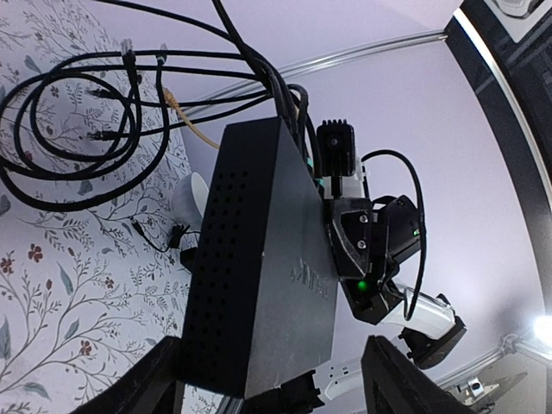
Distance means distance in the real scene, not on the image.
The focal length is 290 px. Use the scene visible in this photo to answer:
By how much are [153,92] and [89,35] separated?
259mm

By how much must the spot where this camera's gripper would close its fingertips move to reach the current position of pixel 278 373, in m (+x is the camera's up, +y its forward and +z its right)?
(-0.015, 0.009, 0.001)

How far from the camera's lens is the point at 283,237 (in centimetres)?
11.3

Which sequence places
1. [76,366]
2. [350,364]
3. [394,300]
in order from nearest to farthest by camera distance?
1. [76,366]
2. [394,300]
3. [350,364]

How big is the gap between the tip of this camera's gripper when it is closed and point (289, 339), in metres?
0.02

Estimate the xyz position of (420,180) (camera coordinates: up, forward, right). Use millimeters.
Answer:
(64, 771, 421)

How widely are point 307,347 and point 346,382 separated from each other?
17.44 inches

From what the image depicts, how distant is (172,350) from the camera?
8.2 cm

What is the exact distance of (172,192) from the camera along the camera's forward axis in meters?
0.57

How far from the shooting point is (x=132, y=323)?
29.4cm

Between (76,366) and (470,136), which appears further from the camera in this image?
(470,136)

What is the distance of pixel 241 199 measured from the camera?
108 mm

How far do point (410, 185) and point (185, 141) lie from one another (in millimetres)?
664

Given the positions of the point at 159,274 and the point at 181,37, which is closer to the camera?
the point at 159,274

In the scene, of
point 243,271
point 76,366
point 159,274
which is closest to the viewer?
point 243,271

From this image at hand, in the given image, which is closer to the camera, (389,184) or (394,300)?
(394,300)

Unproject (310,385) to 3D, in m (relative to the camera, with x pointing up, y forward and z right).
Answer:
(-0.349, 0.488, 0.070)

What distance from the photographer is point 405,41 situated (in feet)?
2.59

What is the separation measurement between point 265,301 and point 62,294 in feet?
0.73

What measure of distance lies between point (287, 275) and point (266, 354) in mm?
34

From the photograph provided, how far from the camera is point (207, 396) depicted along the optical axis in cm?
37.8

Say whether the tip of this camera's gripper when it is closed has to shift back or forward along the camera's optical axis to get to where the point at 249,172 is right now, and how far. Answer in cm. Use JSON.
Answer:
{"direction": "forward", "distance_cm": 1.7}

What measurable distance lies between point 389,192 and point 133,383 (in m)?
0.81

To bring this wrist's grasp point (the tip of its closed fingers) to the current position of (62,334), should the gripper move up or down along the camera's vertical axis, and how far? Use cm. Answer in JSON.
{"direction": "down", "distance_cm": 6.0}

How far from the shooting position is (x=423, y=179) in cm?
77.0

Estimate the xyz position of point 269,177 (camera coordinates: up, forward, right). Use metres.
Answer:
(0.010, 0.108, -0.001)

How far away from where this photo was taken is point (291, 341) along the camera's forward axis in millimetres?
118
